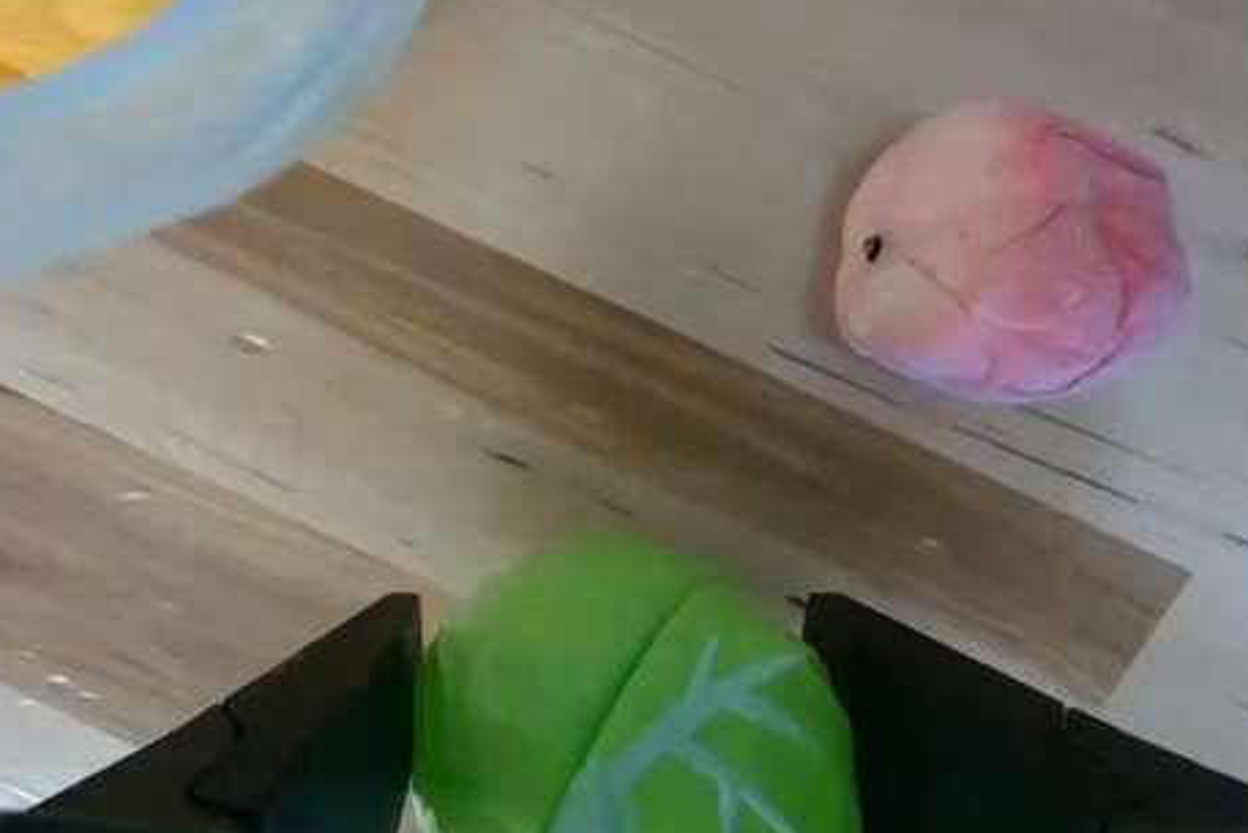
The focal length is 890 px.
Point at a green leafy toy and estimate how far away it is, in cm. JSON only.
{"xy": [637, 804], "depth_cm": 8.0}
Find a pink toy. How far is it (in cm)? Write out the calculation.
Position in the image: (1014, 285)
Opposite edges: (1013, 105), (1013, 400)
Apparent span = 400 - 105 = 295 px
Real span ≈ 2.8 cm
Distance = focal length · real span / apparent span = 890 · 2.8 / 295 = 8.4 cm
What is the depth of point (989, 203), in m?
0.081
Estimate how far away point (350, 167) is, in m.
0.109
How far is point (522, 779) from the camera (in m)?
0.083
